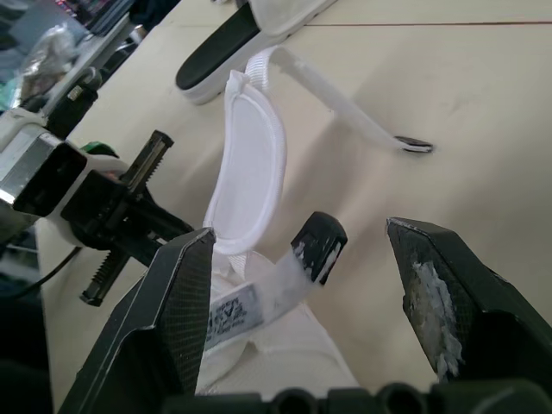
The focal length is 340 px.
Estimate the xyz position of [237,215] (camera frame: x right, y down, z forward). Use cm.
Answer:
(-1.8, 0.2, 15.1)

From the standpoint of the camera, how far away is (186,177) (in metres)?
0.305

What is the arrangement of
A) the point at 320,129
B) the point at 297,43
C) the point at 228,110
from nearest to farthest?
the point at 228,110
the point at 320,129
the point at 297,43

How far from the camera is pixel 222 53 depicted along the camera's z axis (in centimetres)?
33.7

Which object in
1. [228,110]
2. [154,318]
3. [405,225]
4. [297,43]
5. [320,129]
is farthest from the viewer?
[297,43]

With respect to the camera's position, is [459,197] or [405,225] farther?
[459,197]

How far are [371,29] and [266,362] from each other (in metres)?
0.261

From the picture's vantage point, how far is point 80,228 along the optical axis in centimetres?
20.1

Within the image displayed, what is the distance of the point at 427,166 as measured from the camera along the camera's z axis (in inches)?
6.92

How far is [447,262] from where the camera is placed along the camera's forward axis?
6.9 centimetres

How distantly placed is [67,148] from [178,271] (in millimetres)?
137

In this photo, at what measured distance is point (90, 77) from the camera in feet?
0.612

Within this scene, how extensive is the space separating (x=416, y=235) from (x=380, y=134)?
0.416 feet

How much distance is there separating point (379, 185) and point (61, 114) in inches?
6.74

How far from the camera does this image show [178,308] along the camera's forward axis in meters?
0.068

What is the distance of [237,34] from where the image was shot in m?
0.339

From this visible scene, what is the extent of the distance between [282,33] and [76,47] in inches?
49.26

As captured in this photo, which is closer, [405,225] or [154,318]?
[154,318]

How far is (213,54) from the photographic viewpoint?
349 millimetres

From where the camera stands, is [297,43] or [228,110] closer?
[228,110]

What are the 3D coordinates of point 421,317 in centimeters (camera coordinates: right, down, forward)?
(3.3, 2.5, 7.8)

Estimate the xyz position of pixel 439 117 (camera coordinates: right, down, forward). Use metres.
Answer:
(0.091, -0.052, 0.188)

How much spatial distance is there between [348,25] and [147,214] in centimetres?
23.8
